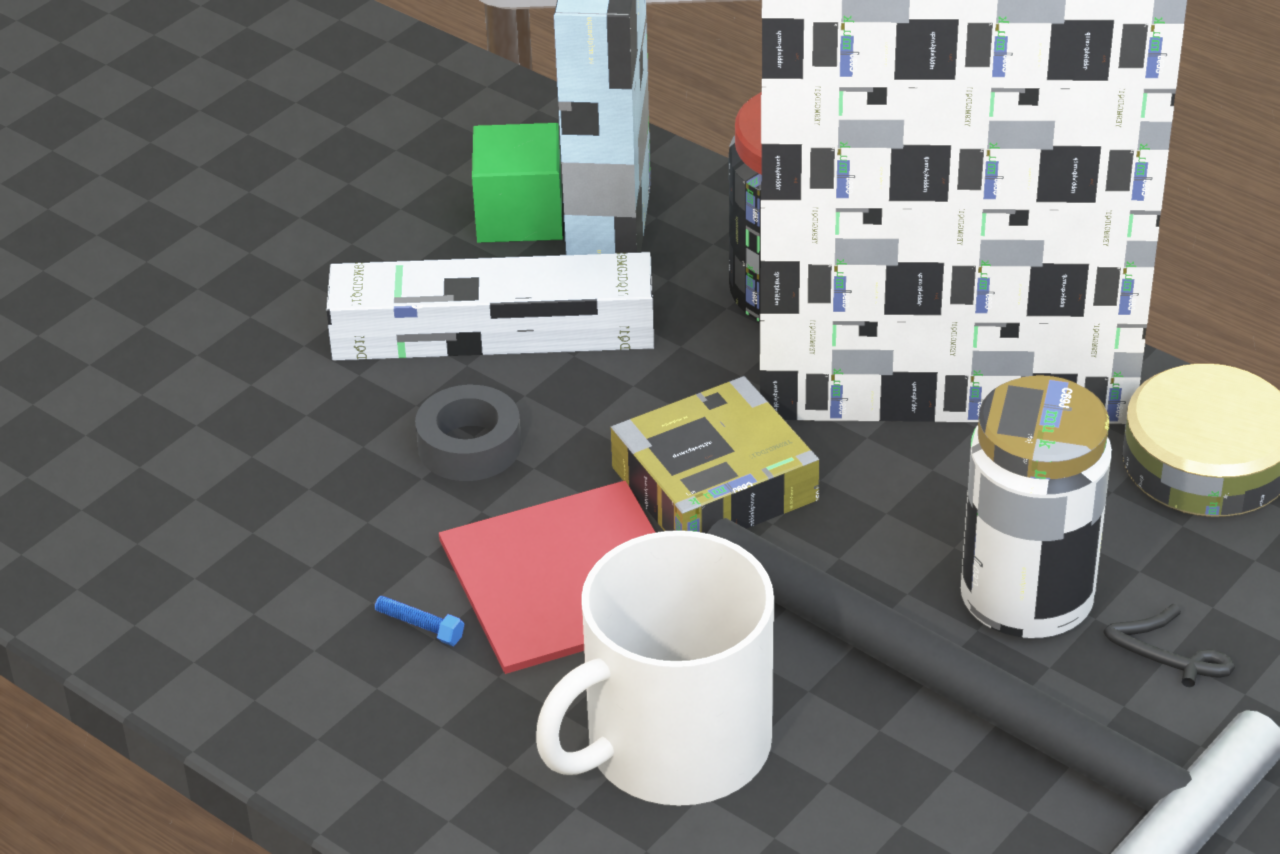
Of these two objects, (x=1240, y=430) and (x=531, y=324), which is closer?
(x=1240, y=430)

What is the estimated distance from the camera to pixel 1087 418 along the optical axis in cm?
129.0

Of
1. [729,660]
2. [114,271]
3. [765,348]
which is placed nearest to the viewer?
[729,660]

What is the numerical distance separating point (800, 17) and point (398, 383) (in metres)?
0.327

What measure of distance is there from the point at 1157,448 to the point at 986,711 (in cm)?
18.6

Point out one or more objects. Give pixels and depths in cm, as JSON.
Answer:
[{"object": "mug", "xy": [671, 705], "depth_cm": 123.5}]

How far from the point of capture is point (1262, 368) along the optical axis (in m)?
2.798

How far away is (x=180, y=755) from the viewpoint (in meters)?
1.309

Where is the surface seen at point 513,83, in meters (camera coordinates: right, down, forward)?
(-0.077, -0.208, 1.711)

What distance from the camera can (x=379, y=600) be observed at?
136.8cm

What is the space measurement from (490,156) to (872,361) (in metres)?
0.267

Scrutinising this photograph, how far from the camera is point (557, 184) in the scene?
1.567 m

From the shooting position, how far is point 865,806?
127.5 cm

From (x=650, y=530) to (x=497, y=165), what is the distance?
0.876 ft

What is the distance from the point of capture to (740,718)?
4.116ft

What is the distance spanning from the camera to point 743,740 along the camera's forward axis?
49.85 inches

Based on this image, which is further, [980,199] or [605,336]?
[605,336]

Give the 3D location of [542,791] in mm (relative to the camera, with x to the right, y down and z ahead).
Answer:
(-44, 166, 1287)
